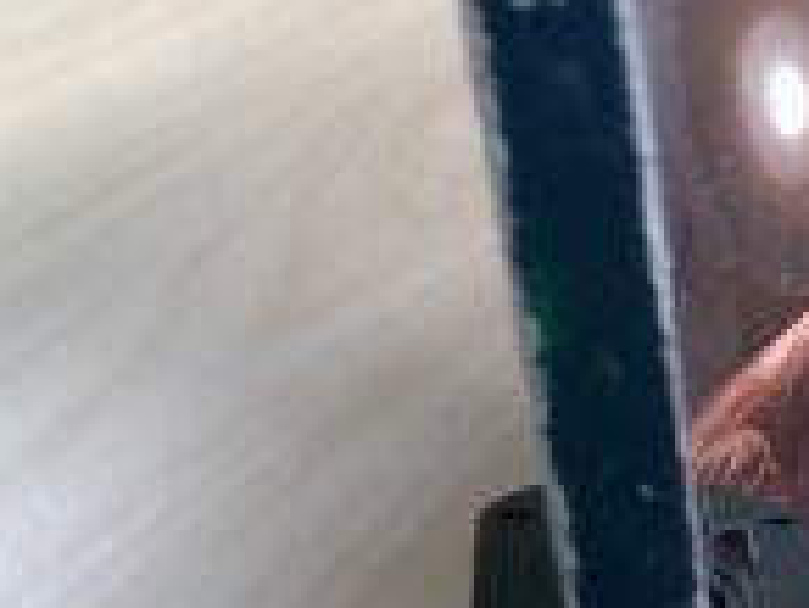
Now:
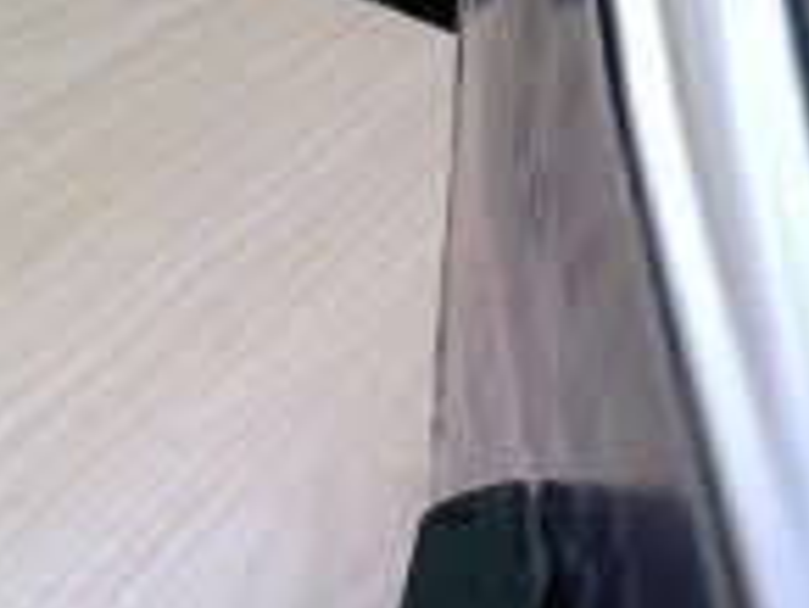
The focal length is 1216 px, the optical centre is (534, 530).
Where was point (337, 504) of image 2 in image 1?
[322, 214]
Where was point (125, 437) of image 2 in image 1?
[48, 78]
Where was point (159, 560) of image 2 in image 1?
[74, 225]
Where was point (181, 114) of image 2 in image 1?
out of view
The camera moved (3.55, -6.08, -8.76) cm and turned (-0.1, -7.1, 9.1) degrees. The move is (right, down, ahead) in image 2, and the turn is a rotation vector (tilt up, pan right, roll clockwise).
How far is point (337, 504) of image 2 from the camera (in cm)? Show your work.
Match in image 1: (322, 214)
Lens distortion: small
With the camera's turn undone = (322, 214) rotated by (0.1, 7.1, -9.1) degrees = (428, 242)
Shift in y = 242 - 504 = -262 px
Pixels from centre = 242 - 530 = -288 px
Depth = (focal length * move down - pixels from centre * move ahead) / shift = (1216 * (-6.08) - (-288) * (-8.76)) / (-262) = (-7393.28 - 2522.88) / (-262) = -9916.16 / (-262) = 37.8 cm
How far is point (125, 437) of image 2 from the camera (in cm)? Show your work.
Match in image 1: (48, 78)
Lens distortion: small
With the camera's turn undone = (48, 78) rotated by (0.1, 7.1, -9.1) degrees = (153, 163)
Shift in y = 163 - 437 = -274 px
Pixels from centre = 163 - 530 = -367 px
Depth = (focal length * move down - pixels from centre * move ahead) / shift = (1216 * (-6.08) - (-367) * (-8.76)) / (-274) = (-7393.28 - 3214.92) / (-274) = -10608.2 / (-274) = 38.7 cm
